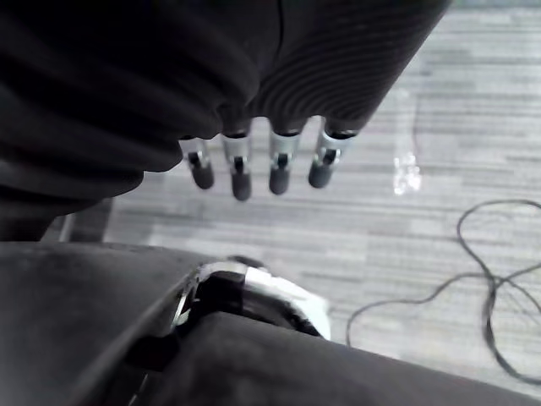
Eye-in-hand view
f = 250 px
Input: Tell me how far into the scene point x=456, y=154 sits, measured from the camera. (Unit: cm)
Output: About 56.3 cm from the camera.
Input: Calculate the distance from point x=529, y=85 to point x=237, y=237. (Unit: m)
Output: Approximately 0.744 m.
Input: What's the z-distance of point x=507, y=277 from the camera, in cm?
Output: I'd say 49.6 cm.
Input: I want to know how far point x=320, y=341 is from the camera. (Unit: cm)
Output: 6.2 cm, roughly.
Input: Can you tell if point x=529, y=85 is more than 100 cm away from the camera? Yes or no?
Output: no
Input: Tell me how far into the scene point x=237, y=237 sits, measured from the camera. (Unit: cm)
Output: Close to 62.0 cm.
